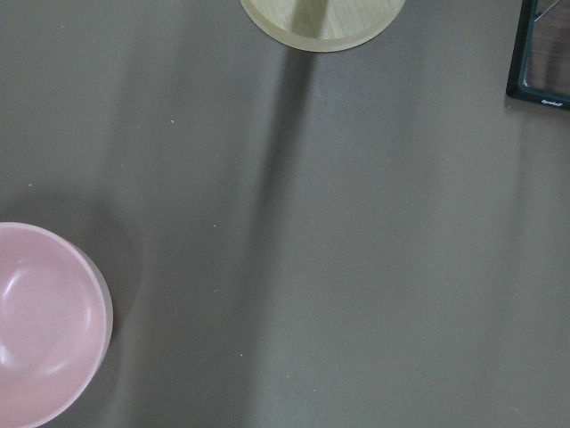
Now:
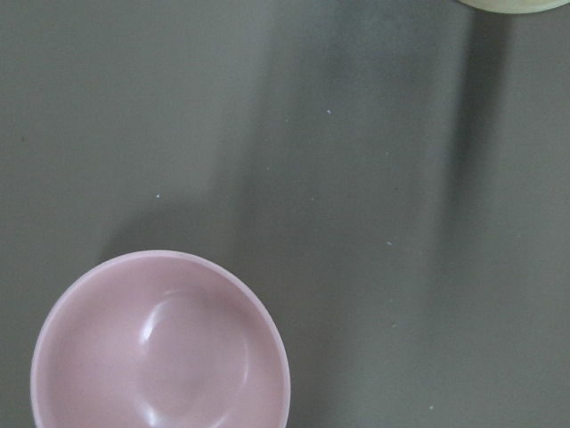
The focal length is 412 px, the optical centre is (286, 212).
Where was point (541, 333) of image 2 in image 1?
[325, 296]
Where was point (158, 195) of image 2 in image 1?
[30, 184]
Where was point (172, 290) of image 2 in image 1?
[34, 259]
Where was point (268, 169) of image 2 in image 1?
[122, 165]
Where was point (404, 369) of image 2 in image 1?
[221, 324]
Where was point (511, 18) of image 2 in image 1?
[315, 55]
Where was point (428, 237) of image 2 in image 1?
[244, 221]
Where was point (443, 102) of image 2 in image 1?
[260, 118]
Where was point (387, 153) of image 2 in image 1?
[216, 155]
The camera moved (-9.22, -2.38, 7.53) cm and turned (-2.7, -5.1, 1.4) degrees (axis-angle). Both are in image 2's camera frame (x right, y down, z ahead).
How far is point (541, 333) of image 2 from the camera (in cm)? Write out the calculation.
In image 1: (325, 296)
Lens distortion: small
Corrected for the turn = (325, 296) rotated by (2.7, 5.1, -1.4) degrees = (364, 275)
Shift in x = 364 − 541 = -177 px
Pixels from centre = 364 − 286 = 78 px
Depth = (focal length × move right − pixels from centre × move ahead) ÷ shift = (412 × (-9.22) − 78 × 7.53) ÷ (-177) = (-3798.64 − 587.34) ÷ (-177) = -4385.98 ÷ (-177) = 24.8 cm
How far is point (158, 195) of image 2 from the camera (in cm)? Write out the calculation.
In image 1: (30, 184)
Lens distortion: small
Corrected for the turn = (30, 184) rotated by (2.7, 5.1, -1.4) degrees = (77, 172)
Shift in x = 77 − 158 = -81 px
Pixels from centre = 77 − 286 = -209 px
Depth = (focal length × move right − pixels from centre × move ahead) ÷ shift = (412 × (-9.22) − (-209) × 7.53) ÷ (-81) = (-3798.64 − (-1573.77)) ÷ (-81) = -2224.87 ÷ (-81) = 27.5 cm
